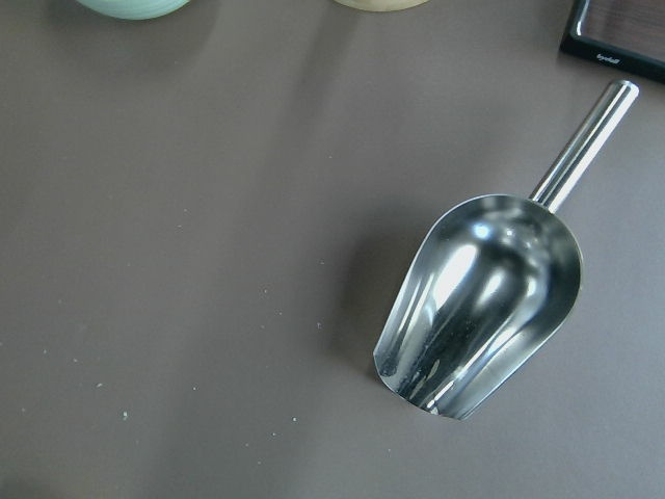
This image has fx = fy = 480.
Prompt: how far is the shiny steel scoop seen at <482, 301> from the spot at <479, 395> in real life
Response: Straight line: 57 mm.

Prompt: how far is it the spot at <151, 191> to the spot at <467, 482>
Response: That's roughly 290 mm.

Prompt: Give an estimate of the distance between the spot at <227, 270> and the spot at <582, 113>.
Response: roughly 278 mm

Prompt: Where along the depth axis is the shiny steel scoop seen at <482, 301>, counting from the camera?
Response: 304 mm.

